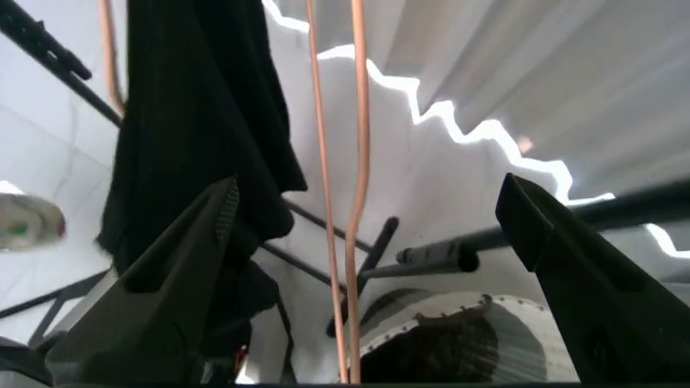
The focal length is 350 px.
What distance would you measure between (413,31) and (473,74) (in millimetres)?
210

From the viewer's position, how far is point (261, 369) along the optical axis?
0.765 m

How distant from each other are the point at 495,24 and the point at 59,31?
1332 mm

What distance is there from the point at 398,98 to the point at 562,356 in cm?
86.4

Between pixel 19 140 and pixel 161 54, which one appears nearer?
pixel 161 54

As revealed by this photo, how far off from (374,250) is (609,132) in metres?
0.723

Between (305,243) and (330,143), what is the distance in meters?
0.337

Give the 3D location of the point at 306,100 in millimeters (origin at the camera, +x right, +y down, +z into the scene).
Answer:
(-122, -313, 1172)

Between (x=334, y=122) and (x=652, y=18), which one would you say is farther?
(x=334, y=122)

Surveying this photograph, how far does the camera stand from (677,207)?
0.166 m

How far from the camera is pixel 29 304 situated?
94.3 centimetres

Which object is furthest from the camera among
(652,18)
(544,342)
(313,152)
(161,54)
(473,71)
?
(313,152)

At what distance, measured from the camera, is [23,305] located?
0.941 meters

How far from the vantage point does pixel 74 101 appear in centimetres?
108.5

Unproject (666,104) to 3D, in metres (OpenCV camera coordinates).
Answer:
(0.728, -0.202, 0.774)

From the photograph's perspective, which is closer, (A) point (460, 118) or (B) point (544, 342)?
(B) point (544, 342)

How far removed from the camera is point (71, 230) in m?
1.002

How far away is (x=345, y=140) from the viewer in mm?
1155

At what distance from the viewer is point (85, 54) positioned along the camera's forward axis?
112.1 cm

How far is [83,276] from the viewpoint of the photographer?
978 millimetres

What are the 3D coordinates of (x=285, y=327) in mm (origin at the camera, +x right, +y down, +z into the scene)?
(-135, 311, 813)

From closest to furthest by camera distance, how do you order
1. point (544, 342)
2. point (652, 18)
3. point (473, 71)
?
point (652, 18)
point (544, 342)
point (473, 71)

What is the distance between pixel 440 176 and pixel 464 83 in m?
0.300
